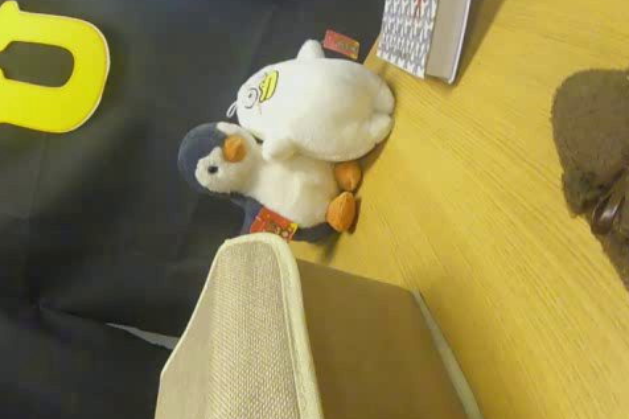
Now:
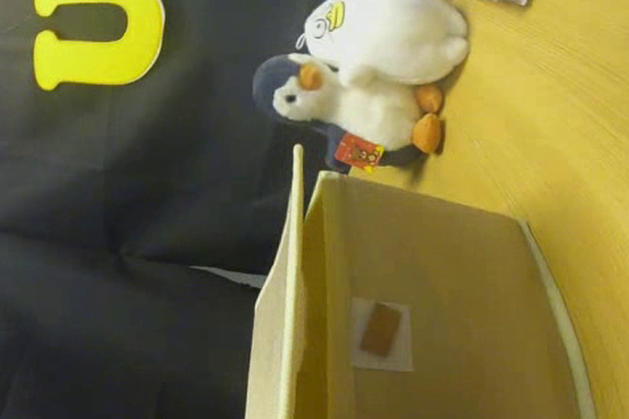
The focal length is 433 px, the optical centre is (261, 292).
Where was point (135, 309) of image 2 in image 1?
[46, 360]
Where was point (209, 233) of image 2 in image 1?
[126, 292]
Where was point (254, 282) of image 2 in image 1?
[167, 343]
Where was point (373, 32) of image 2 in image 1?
[301, 106]
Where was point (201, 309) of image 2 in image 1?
[113, 367]
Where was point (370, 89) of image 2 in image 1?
[291, 164]
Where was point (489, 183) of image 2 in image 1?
[394, 265]
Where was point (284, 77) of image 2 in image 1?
[209, 147]
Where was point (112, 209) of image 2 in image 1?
[33, 256]
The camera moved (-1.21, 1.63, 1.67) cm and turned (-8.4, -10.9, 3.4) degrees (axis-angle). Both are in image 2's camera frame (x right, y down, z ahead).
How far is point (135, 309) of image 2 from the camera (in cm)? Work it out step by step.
Match in image 1: (46, 360)
Lens distortion: too large to triangulate
Estimated depth ≈ 104.4 cm
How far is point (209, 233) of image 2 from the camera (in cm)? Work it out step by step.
Match in image 1: (126, 292)
Lens distortion: too large to triangulate
Estimated depth ≈ 109.0 cm
